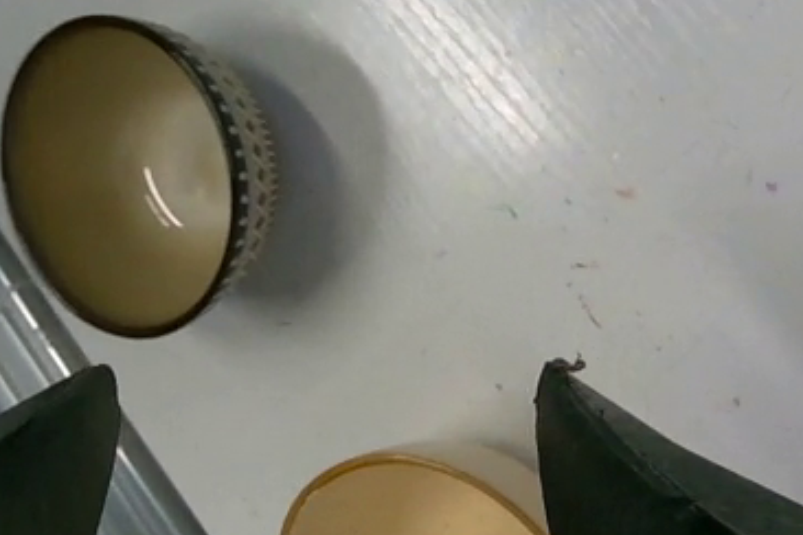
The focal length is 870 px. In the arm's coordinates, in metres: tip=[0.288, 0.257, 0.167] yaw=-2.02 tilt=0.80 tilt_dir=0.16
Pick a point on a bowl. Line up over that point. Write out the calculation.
Bowl: pixel (139, 165)
Spot straight below the gripper: (585, 240)
Offset right in the image ≈ -0.179 m
Offset up in the image ≈ 0.016 m
Image right, in the arm's axes = (cos(yaw), sin(yaw)) = (cos(-2.02), sin(-2.02)) = (-0.434, -0.901)
Image up, in the arm's axes = (-sin(yaw), cos(yaw)) = (0.901, -0.434)
Move = offset right × image right + offset up × image up = -0.179 × (-0.434, -0.901) + 0.016 × (0.901, -0.434) = (0.092, 0.154) m
Target = tip + move = (0.288, 0.257) + (0.092, 0.154) = (0.380, 0.411) m
Length of the move = √(0.092² + 0.154²) = 0.179 m
Lined up before moving (within 0.02 m)? 0.179 ≥ 0.02, so no
